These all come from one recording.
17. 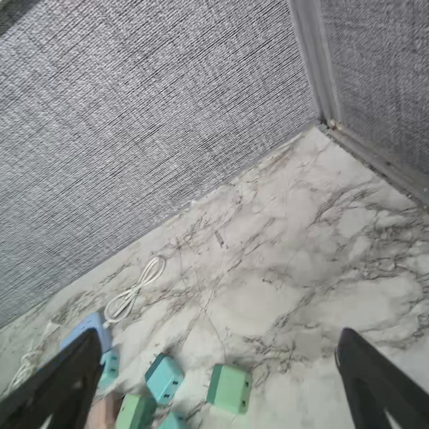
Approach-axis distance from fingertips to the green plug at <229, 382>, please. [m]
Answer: It's 0.108 m.
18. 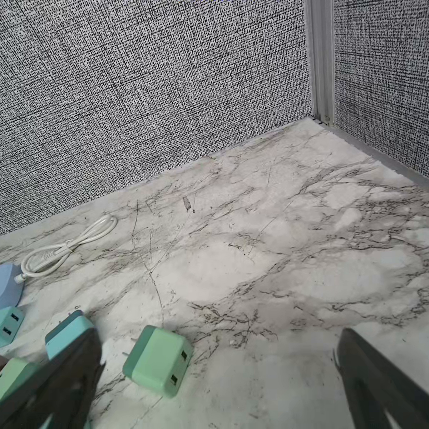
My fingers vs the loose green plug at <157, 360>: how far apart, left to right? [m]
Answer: Approximately 0.052 m to the left.
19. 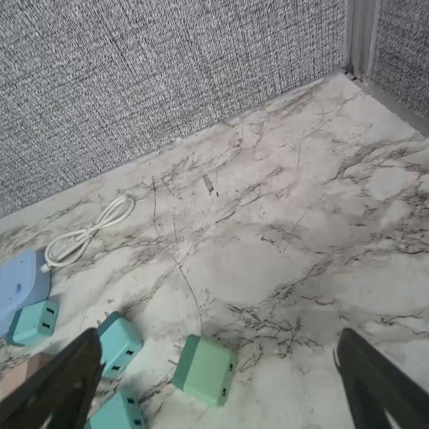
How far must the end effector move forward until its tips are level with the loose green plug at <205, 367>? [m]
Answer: Looks like 0.065 m.
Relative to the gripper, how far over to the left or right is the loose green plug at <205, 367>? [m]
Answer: My estimate is 0.011 m to the left.
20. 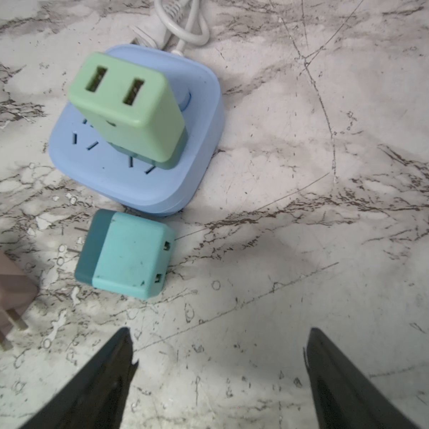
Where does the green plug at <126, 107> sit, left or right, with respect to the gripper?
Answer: Left, as far as I can tell.
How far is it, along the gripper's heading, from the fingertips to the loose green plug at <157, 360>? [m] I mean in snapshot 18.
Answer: 0.064 m or so.
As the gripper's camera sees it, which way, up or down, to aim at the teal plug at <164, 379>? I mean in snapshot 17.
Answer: Shift down.
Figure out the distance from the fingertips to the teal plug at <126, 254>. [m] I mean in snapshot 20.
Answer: I'd put it at 0.069 m.
